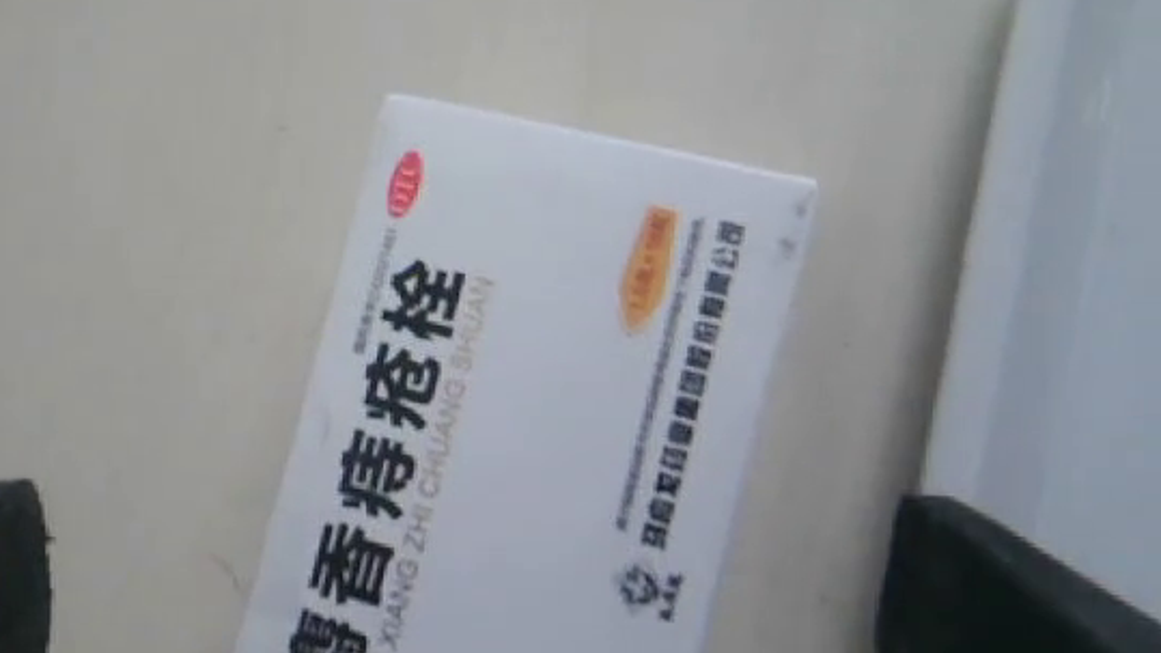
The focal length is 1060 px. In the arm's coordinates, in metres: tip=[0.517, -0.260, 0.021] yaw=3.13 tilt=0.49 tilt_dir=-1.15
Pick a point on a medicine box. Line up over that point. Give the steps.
Medicine box: pixel (515, 526)
Where the gripper would land: (499, 550)
Error right in the image ≈ 0.002 m
Error up in the image ≈ 0.002 m
Image right, in the arm's axes = (cos(yaw), sin(yaw)) = (cos(3.13), sin(3.13)) = (-1.000, 0.012)
Image up, in the arm's axes = (-sin(yaw), cos(yaw)) = (-0.012, -1.000)
Move = error right × image right + error up × image up = 0.002 × (-1.000, 0.012) + 0.002 × (-0.012, -1.000) = (-0.002, -0.002) m
New position = tip + move = (0.517, -0.260) + (-0.002, -0.002) = (0.515, -0.262) m
Distance to move = √((-0.002)² + (-0.002)²) = 0.003 m
Already lined up (within 0.02 m)? 0.003 < 0.02, so yes
